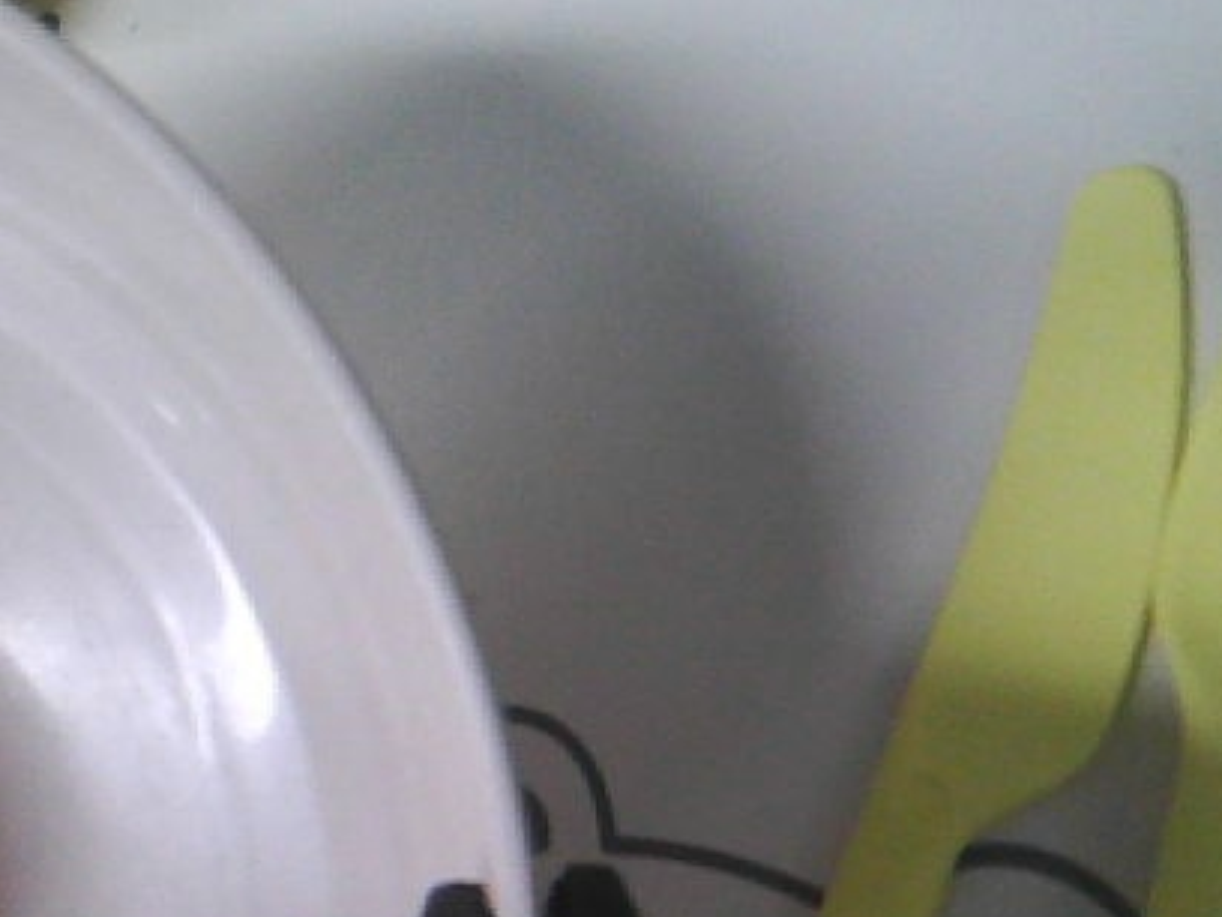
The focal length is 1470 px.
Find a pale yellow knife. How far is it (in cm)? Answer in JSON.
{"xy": [1025, 666], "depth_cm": 17.6}
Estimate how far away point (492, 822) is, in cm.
11.2
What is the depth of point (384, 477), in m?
0.112
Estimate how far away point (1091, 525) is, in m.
0.176
